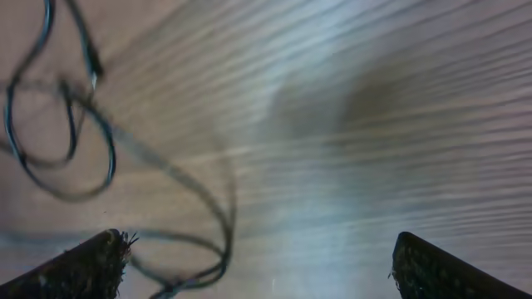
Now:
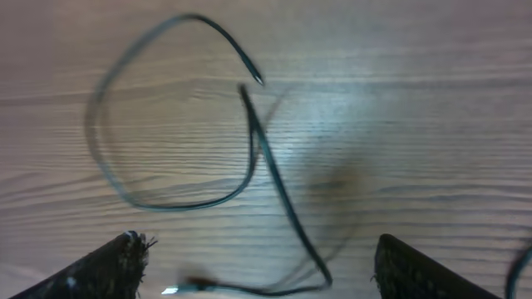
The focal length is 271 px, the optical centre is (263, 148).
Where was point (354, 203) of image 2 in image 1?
out of view
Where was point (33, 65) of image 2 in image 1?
out of view
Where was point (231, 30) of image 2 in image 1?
out of view
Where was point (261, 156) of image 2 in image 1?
out of view
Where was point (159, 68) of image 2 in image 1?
out of view
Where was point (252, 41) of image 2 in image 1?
out of view
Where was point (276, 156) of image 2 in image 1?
out of view
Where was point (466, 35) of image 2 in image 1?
out of view
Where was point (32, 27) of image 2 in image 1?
out of view
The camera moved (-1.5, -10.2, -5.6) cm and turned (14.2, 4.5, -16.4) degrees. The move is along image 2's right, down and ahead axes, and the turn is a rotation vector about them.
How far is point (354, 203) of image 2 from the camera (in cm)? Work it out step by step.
Same point in image 1: out of view, so can't triangulate
Estimated depth ~ 24.6 cm
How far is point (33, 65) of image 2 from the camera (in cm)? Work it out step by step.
Same point in image 1: out of view, so can't triangulate
Estimated depth ~ 34.3 cm
